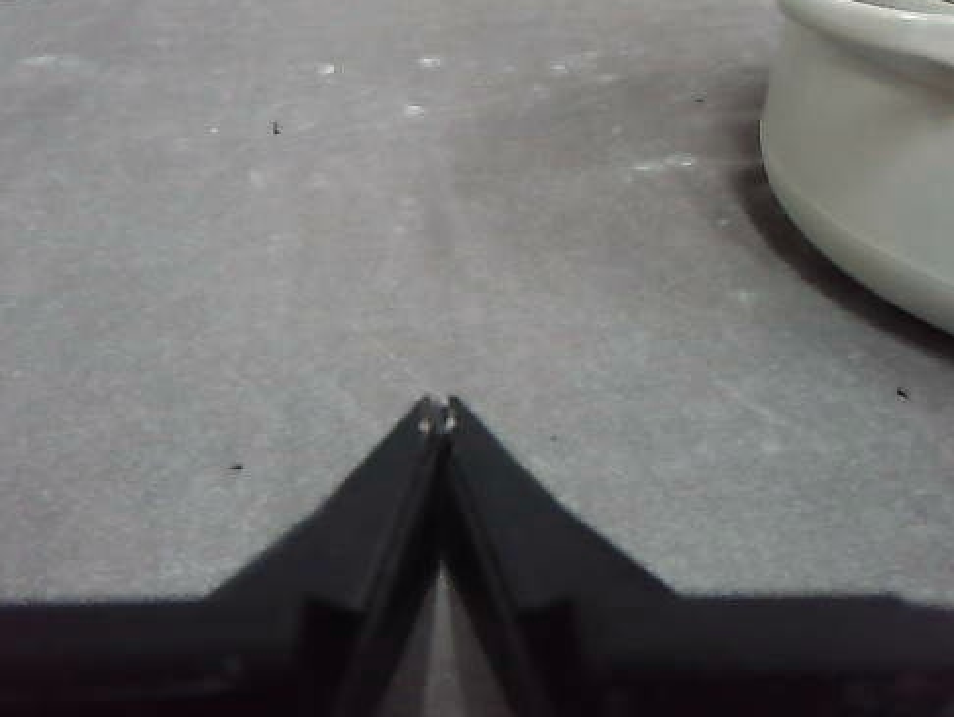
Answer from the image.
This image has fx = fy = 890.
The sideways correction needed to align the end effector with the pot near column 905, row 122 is 14.5 centimeters to the right.
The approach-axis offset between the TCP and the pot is 15.9 centimeters.
